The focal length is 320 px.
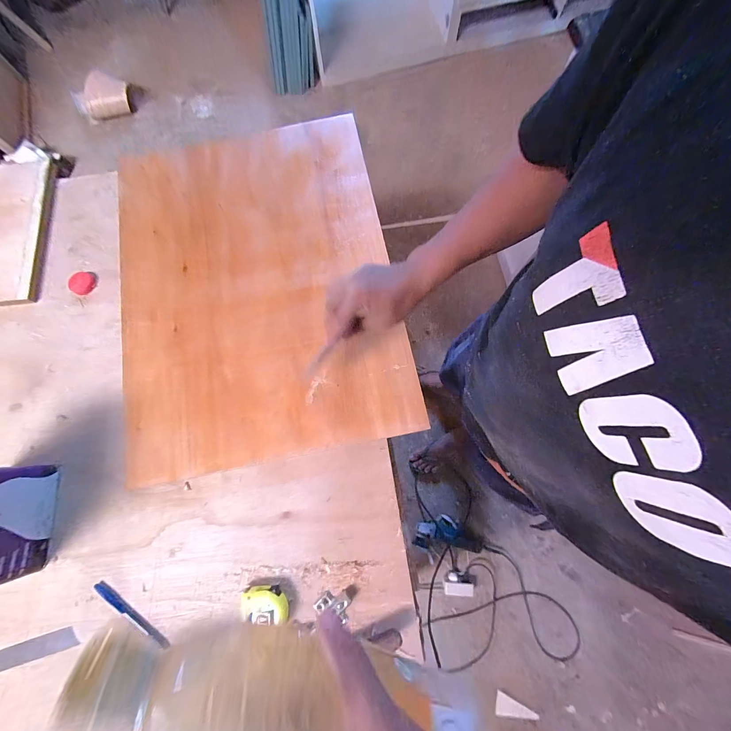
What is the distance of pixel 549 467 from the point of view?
28.7 cm

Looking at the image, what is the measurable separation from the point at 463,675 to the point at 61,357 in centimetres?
156.6

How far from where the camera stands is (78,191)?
2.271 ft

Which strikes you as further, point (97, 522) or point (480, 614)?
point (480, 614)

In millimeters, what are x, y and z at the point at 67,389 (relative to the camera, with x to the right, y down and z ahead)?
(-558, 45, 602)

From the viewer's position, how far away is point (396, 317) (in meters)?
0.424

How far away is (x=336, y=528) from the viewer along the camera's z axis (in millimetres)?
525

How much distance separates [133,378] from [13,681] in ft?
1.535

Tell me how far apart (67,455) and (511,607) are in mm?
1528

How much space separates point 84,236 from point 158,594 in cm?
70.1

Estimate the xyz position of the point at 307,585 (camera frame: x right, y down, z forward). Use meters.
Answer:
(-0.090, 0.341, 0.499)

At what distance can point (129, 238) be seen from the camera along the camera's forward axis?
0.638 meters

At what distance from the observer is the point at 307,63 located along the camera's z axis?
196.2 cm

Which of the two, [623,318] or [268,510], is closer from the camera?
[623,318]

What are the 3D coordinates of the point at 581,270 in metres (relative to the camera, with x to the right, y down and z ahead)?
(0.134, -0.059, 0.199)

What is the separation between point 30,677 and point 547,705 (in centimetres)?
152.6

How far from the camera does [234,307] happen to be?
0.597 m

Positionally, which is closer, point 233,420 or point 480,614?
point 233,420

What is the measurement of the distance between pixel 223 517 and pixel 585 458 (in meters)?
0.524

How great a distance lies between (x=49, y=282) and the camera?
643mm

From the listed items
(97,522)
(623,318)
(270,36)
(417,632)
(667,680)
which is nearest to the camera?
(623,318)

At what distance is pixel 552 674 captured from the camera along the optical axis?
3.886ft

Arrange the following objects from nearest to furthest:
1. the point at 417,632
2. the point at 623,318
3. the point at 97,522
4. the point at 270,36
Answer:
the point at 623,318 < the point at 417,632 < the point at 97,522 < the point at 270,36
